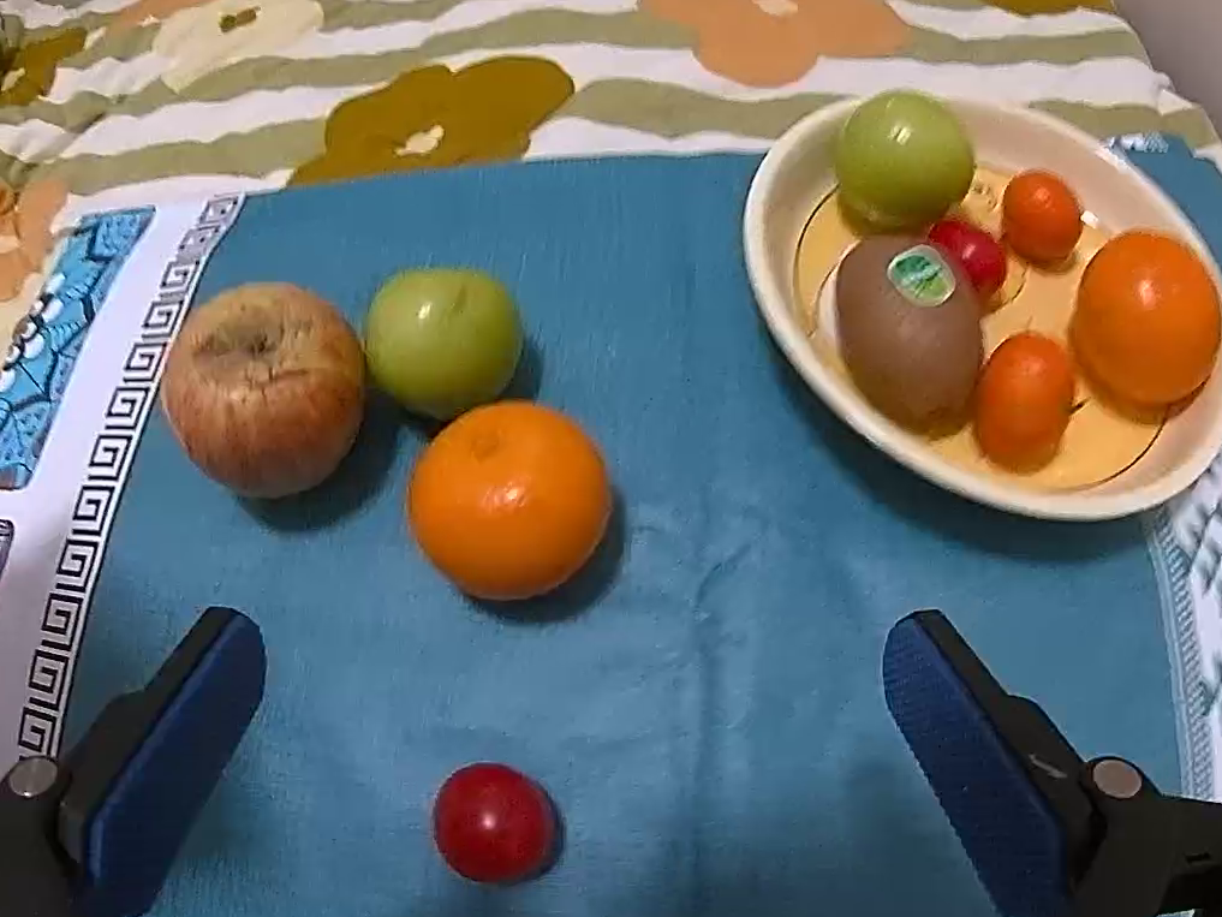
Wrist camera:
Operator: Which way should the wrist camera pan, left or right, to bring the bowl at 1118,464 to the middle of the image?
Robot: Right
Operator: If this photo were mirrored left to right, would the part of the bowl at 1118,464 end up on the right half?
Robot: No
